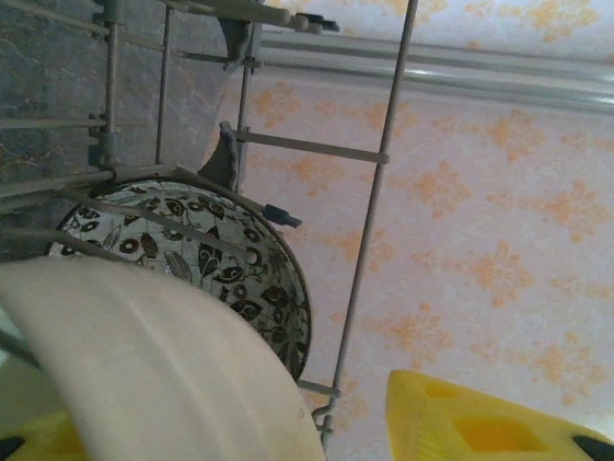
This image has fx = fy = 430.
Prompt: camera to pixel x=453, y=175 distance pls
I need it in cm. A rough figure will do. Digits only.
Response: 42

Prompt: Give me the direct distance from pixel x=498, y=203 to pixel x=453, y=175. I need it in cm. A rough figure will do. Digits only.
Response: 5

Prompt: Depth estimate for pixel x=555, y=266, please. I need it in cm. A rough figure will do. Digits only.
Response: 39

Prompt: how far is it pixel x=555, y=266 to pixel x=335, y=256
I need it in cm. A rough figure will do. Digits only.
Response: 20

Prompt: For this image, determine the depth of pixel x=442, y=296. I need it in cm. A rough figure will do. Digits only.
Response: 39

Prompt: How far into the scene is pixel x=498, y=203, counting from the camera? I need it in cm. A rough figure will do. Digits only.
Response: 41

